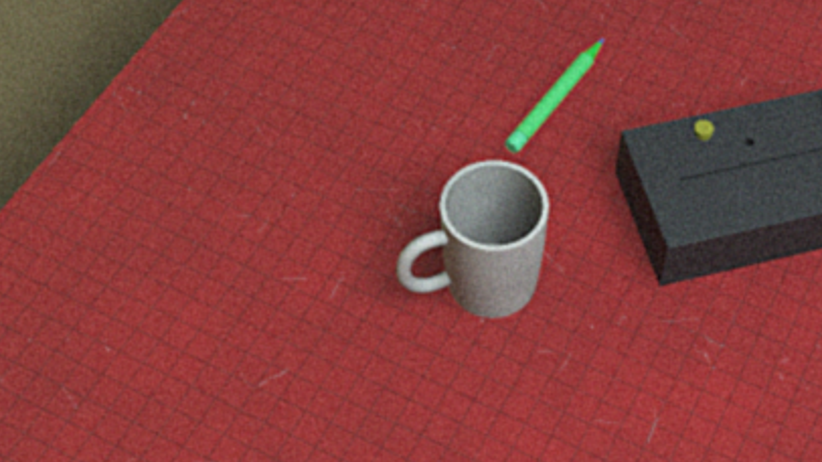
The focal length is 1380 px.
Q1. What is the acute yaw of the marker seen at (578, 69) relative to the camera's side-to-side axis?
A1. about 54 deg

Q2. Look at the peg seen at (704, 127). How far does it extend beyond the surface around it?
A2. about 0.3 in

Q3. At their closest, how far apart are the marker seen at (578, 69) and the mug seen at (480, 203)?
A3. about 3.2 in

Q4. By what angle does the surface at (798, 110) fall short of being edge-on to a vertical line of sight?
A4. about 90 deg

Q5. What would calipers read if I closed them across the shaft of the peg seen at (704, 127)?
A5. about 0.6 in

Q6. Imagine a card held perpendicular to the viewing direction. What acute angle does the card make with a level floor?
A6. about 33 deg

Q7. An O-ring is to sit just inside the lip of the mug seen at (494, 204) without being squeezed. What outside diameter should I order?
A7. about 2.6 in

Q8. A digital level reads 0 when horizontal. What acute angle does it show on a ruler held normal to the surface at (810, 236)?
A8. about 0 deg

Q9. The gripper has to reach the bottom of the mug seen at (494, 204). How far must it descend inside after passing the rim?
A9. about 3.8 in

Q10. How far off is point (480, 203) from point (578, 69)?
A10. about 7.2 in

